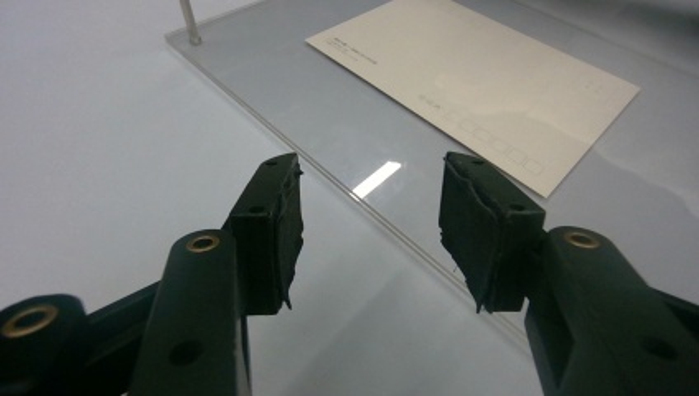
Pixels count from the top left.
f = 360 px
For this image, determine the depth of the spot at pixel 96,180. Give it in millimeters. That's 171 millimeters.
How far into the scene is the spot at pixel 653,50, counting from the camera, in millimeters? Roughly 270 millimeters.
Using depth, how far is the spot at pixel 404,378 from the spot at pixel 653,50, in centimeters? Around 31.1 centimeters.
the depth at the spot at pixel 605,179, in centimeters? The camera is 18.7 centimeters from the spot at pixel 605,179.
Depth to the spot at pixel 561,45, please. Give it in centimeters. It's 26.6 centimeters away.
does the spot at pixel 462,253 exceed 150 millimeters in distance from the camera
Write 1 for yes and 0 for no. 0
